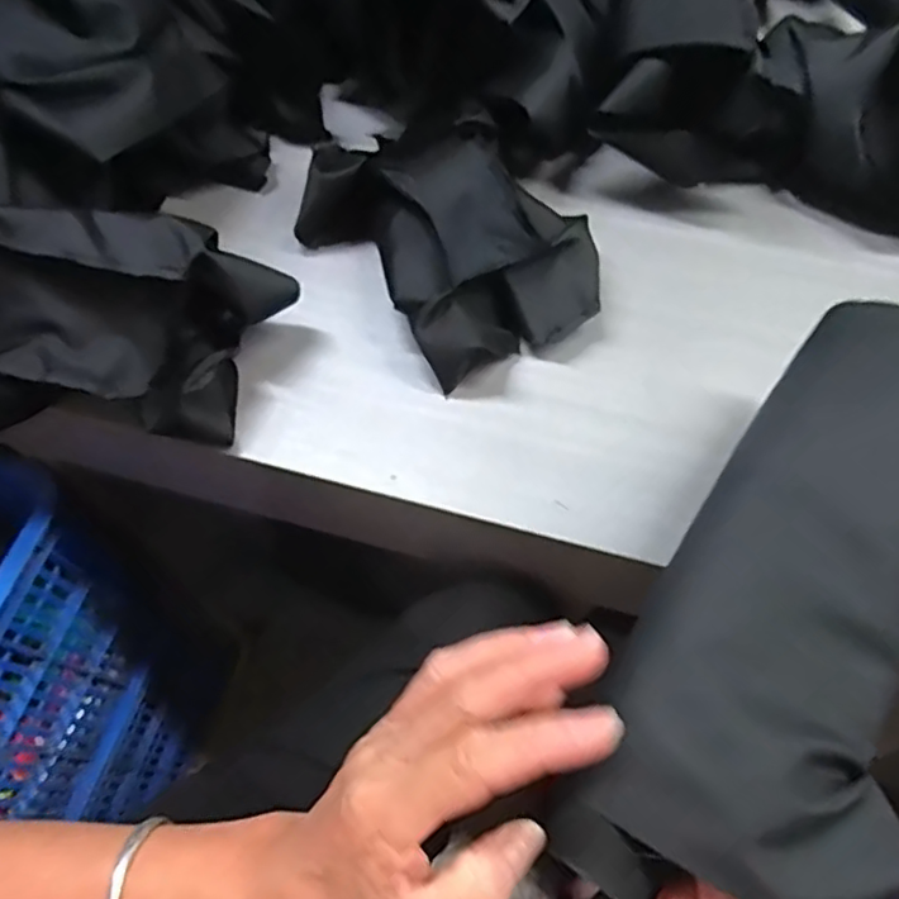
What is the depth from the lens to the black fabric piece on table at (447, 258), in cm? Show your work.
Edges: (323, 147), (518, 352)
Physical size across the view ≈ 20.0 cm
Size in pixels = √((518 - 323)² + (352 - 147)²) = 283 px
Focal length ≈ 740 px
Distance = focal length · physical size / size in pixels = 740 · 20.0 / 283 = 52.3 cm
